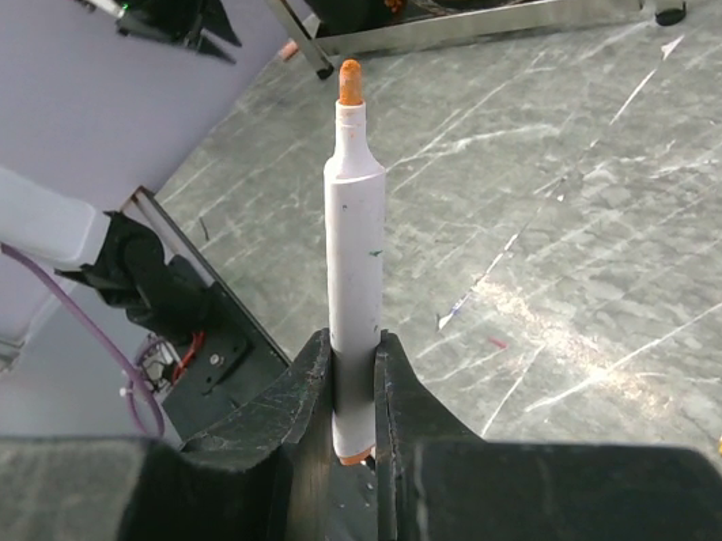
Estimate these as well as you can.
farther from camera (point column 533, row 171 vs point column 666, row 215) = Point column 533, row 171.
farther from camera (point column 350, row 14 vs point column 136, row 167) = Point column 136, row 167.
farther from camera (point column 158, row 233 vs point column 665, row 70) = Point column 158, row 233.
depth reading for point column 613, row 125 = 17.1 in.
